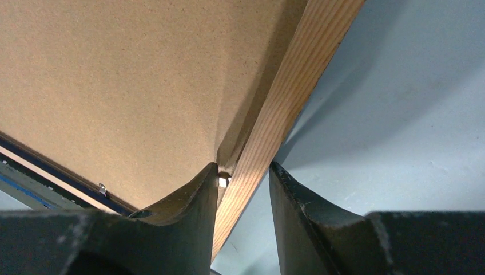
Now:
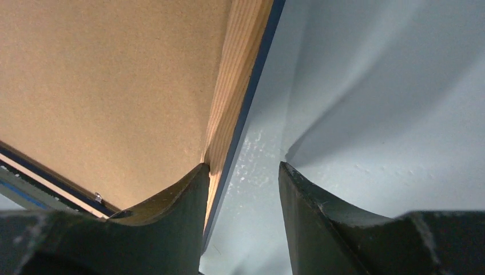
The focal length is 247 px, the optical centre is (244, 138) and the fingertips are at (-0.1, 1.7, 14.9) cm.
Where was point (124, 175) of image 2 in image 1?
[136, 164]
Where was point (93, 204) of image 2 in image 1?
[96, 196]
